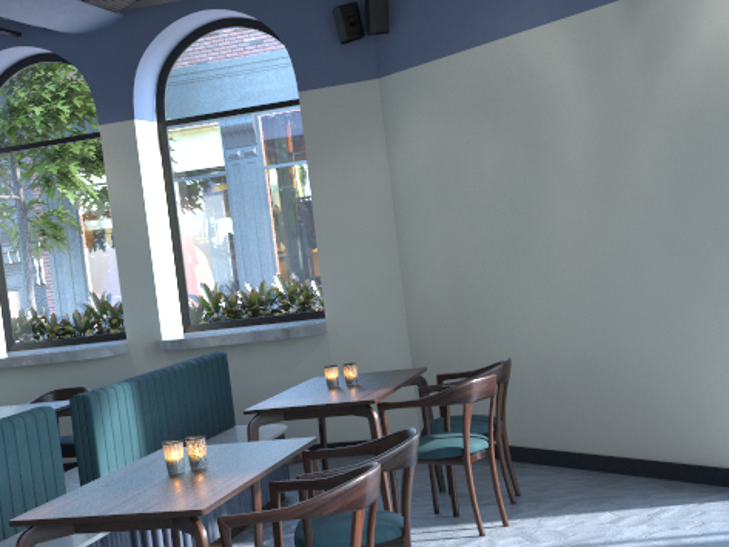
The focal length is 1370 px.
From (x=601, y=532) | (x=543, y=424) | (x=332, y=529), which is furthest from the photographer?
(x=543, y=424)

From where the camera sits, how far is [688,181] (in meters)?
7.55

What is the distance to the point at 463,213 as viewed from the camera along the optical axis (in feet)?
30.3

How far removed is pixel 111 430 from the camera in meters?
6.93

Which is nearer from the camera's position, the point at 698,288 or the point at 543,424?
the point at 698,288

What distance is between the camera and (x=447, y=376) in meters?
8.08

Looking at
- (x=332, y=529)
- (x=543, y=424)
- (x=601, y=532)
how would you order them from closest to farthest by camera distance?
1. (x=332, y=529)
2. (x=601, y=532)
3. (x=543, y=424)

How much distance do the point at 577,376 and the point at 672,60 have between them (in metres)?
1.99

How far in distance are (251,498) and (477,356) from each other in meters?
2.73

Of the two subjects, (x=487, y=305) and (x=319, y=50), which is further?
(x=319, y=50)

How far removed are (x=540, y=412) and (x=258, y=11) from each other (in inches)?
142

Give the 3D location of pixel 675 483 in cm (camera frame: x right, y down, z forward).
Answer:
(171, 117, 778)

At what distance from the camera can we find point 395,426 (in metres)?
9.99

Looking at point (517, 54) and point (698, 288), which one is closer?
point (698, 288)

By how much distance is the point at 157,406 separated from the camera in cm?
760

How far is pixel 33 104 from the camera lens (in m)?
11.0

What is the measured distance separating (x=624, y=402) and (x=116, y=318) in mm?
4521

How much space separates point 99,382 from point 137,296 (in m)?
0.76

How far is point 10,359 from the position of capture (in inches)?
406

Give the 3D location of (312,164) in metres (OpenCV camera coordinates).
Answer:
(-0.39, -0.79, 10.03)

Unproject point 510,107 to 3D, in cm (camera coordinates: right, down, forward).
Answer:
(89, -102, 871)

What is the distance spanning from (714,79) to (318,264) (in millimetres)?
3981

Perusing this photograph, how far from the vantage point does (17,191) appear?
11095 millimetres
